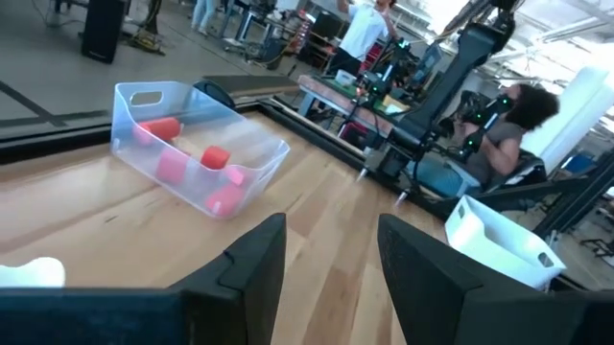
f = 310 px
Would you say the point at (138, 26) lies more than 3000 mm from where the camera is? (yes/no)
yes
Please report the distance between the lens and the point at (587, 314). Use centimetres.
Depth: 3.8 cm.
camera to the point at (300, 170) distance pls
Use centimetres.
It's roughly 59.4 cm from the lens.
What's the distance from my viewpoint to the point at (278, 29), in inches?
169.0 in from the camera.
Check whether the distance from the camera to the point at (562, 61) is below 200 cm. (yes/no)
no
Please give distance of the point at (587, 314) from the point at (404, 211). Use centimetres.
~65.3 cm
